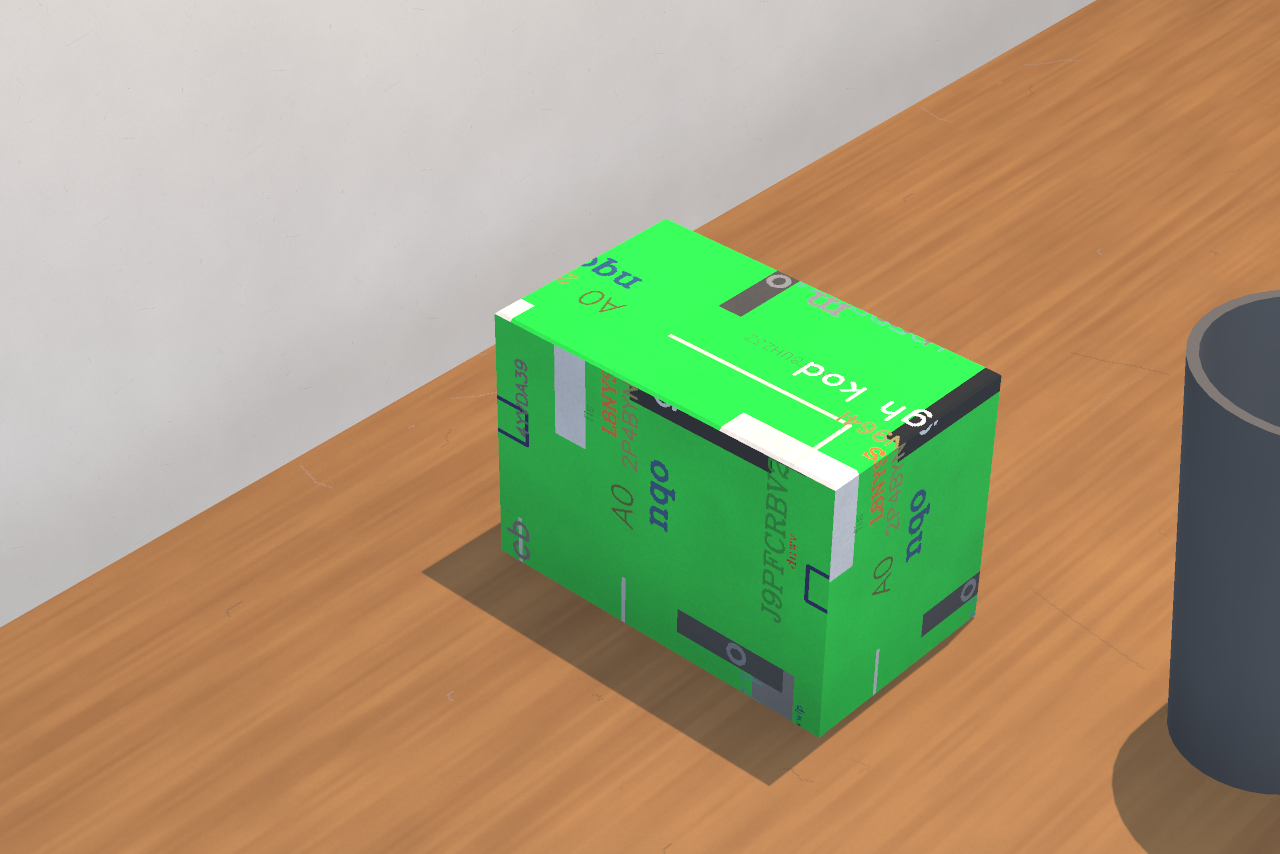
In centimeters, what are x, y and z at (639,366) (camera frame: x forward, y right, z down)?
(63.8, 0.0, -1.5)

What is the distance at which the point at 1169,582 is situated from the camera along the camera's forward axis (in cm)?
69.6

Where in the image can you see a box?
(744, 468)

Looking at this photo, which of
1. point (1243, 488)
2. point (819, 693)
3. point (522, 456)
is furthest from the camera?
point (522, 456)

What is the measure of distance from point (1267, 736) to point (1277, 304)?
0.347ft

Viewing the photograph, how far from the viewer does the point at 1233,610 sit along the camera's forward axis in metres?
0.595

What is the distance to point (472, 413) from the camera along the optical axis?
2.496ft

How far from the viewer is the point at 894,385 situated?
2.072ft

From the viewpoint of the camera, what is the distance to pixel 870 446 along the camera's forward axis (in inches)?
24.01

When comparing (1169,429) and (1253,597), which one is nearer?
(1253,597)

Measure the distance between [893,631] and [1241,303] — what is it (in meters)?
0.123

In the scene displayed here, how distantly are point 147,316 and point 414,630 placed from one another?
12.5 cm

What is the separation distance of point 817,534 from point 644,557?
67mm

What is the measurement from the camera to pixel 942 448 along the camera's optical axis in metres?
0.629

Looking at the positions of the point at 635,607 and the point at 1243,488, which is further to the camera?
the point at 635,607

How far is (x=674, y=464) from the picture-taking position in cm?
63.4

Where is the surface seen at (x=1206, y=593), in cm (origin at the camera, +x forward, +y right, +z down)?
(60.0, 13.6, 4.0)

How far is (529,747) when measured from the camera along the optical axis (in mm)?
639
